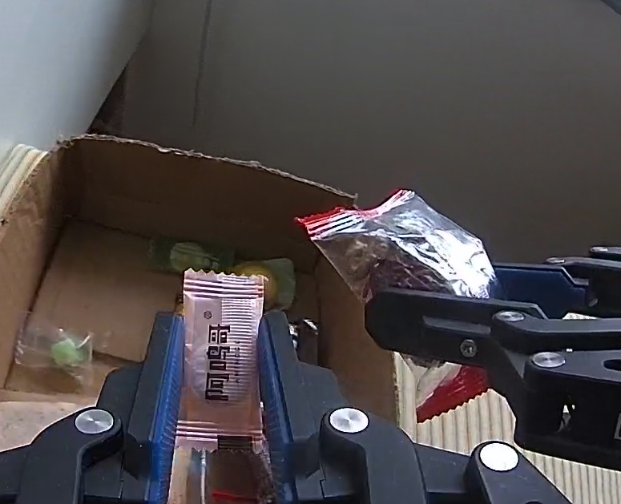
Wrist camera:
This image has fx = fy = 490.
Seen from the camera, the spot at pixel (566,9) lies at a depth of 54.5 centimetres.
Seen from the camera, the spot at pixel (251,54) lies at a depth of 61.6 centimetres.
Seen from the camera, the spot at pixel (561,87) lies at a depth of 63.9 centimetres.
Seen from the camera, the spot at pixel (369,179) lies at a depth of 78.8 centimetres.
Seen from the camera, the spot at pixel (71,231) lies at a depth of 24.6 centimetres.
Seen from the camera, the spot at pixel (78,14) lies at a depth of 32.3 centimetres.
